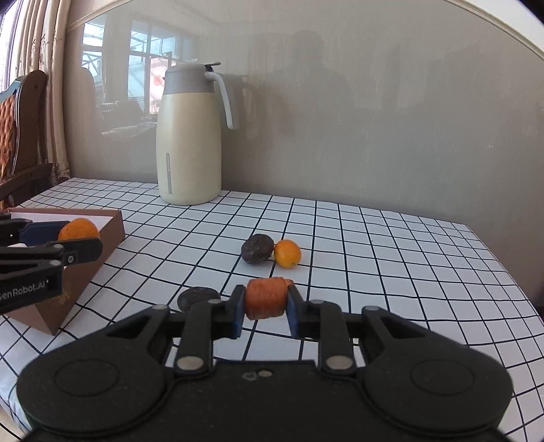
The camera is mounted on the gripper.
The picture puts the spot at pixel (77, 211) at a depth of 34 centimetres.
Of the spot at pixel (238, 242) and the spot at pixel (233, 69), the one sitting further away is the spot at pixel (233, 69).
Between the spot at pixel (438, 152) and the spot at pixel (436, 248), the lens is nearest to the spot at pixel (436, 248).
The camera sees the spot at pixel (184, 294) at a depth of 24 centimetres.
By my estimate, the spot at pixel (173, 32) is 45 centimetres from the camera.
